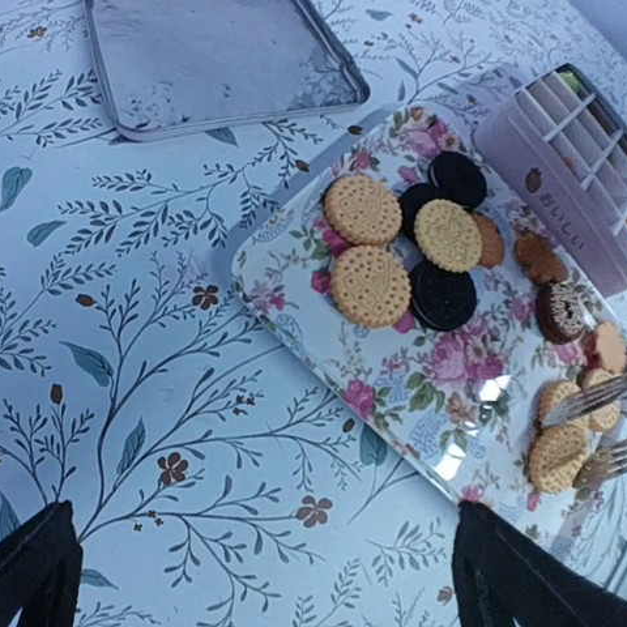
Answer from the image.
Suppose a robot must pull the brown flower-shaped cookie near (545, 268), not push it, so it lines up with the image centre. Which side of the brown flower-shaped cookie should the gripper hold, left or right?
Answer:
left
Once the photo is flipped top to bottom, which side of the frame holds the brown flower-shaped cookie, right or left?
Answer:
right
